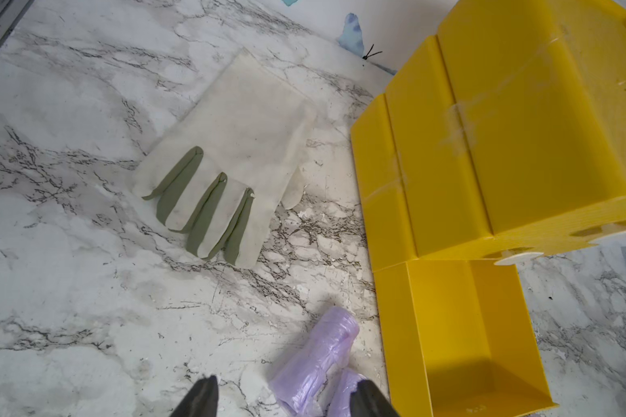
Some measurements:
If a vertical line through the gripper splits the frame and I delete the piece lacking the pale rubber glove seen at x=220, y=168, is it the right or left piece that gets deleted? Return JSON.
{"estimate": "right"}
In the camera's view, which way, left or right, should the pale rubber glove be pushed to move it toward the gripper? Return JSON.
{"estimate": "right"}
